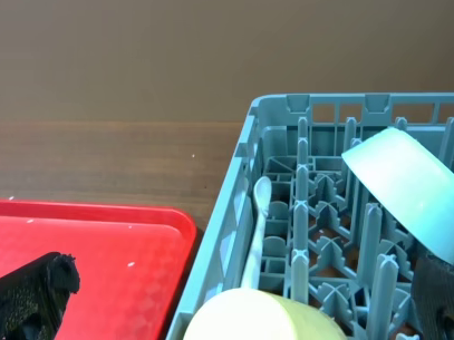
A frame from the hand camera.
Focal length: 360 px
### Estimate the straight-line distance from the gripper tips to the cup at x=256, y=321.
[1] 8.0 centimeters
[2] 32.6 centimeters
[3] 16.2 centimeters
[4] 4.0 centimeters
[1]

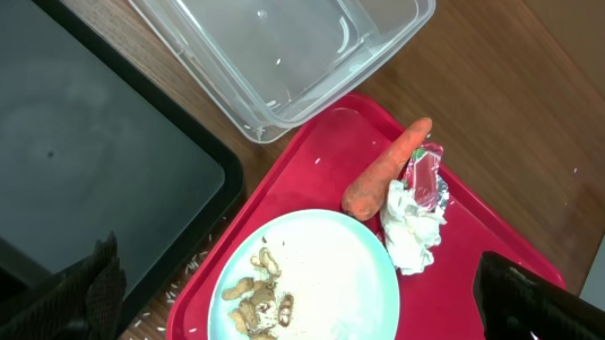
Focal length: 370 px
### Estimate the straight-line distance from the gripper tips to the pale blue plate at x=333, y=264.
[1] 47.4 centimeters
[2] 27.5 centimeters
[2]

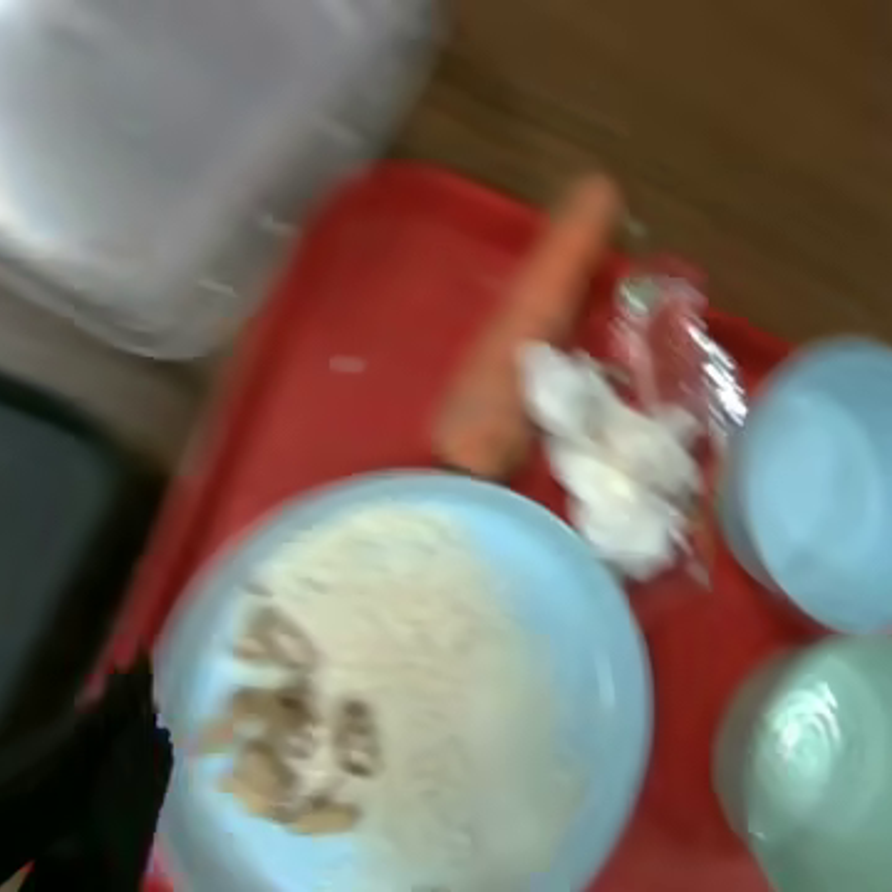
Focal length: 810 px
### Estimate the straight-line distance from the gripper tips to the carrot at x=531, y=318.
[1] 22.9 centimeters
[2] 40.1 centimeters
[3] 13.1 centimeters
[1]

